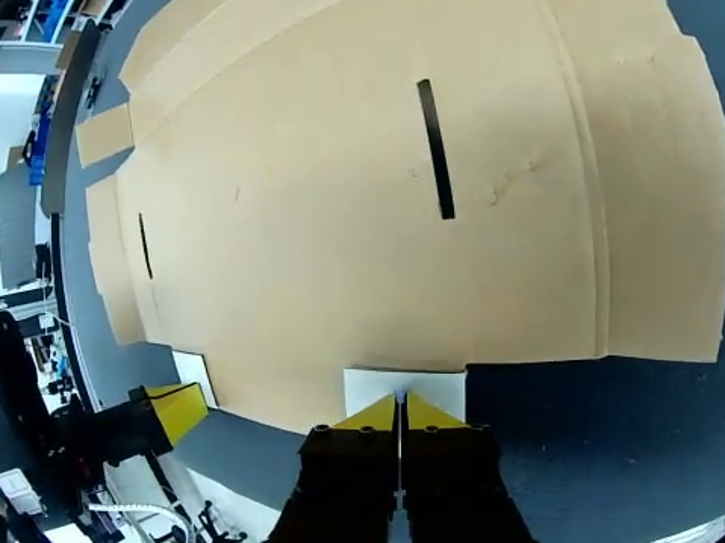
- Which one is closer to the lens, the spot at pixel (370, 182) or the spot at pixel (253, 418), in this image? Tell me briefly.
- The spot at pixel (370, 182) is the nearer one.
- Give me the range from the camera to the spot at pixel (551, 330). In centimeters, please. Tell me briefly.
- Estimated at 8.1cm.
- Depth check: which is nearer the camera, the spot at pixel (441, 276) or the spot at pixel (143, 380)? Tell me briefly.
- Should be the spot at pixel (441, 276).
